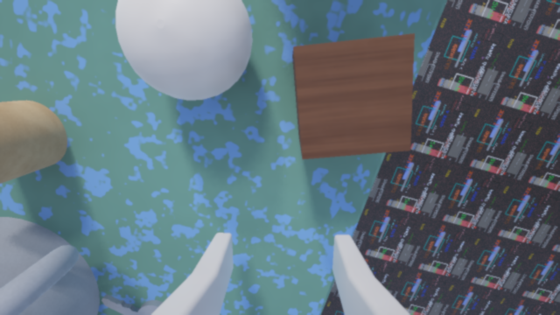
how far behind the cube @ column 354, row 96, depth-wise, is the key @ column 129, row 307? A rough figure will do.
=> 7 cm.
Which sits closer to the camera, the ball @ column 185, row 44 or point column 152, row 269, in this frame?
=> The ball @ column 185, row 44.
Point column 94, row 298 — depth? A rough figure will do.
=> 15 cm.
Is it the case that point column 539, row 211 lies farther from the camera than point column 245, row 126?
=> Yes.
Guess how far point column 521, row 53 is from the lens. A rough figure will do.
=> 90 cm.
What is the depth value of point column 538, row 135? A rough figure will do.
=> 97 cm.
